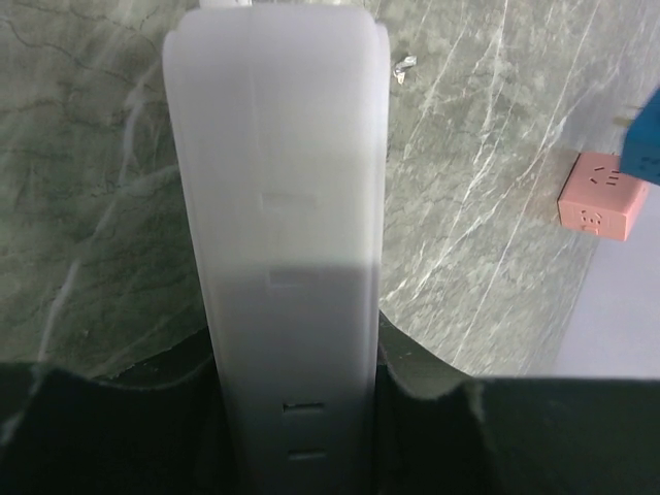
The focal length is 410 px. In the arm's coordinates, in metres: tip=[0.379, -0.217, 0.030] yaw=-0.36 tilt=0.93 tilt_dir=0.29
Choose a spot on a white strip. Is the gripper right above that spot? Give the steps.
White strip: pixel (279, 207)
Spot straight below the gripper: (283, 283)
Error right in the image ≈ -0.051 m
Error up in the image ≈ 0.053 m
Image right, in the arm's axes = (cos(yaw), sin(yaw)) = (cos(-0.36), sin(-0.36)) = (0.936, -0.352)
Image up, in the arm's axes = (-sin(yaw), cos(yaw)) = (0.352, 0.936)
Move = error right × image right + error up × image up = -0.051 × (0.936, -0.352) + 0.053 × (0.352, 0.936) = (-0.029, 0.068) m
Target = tip + move = (0.379, -0.217) + (-0.029, 0.068) = (0.350, -0.149) m
Distance to move = √((-0.029)² + 0.068²) = 0.074 m
Lined up (within 0.02 m)? 0.074 ≥ 0.02, so no
